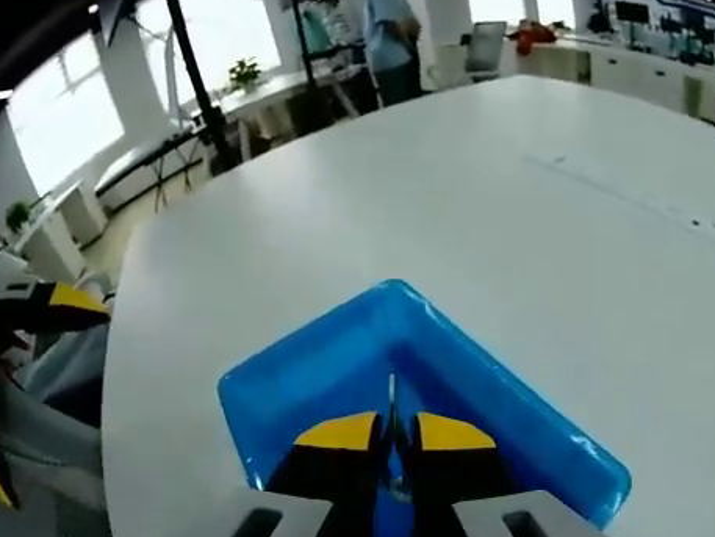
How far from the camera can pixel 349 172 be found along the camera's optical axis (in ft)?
1.503

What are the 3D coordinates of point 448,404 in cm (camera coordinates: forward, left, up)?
(17.2, -5.0, -7.8)

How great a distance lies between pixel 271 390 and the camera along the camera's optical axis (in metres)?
0.178

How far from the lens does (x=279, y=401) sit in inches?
7.19

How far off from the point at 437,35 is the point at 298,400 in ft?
12.634

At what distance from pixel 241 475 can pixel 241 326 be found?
13.1cm

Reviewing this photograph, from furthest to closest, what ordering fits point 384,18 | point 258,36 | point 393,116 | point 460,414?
1. point 258,36
2. point 384,18
3. point 393,116
4. point 460,414

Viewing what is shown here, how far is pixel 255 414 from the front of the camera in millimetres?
167

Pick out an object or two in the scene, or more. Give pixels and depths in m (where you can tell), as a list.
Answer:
- tweezers [391, 437]
- container [359, 354]: 0.200 m

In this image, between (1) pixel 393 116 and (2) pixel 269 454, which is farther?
(1) pixel 393 116

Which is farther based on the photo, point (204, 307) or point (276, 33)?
point (276, 33)

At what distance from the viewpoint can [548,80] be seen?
0.729m

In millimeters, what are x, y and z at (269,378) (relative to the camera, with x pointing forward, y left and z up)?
(176, 50, -62)

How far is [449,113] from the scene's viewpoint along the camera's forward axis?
588mm

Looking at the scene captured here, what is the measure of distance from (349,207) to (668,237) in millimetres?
353

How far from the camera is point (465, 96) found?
0.679m

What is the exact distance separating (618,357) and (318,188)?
394 millimetres

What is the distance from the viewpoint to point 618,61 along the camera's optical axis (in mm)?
1366
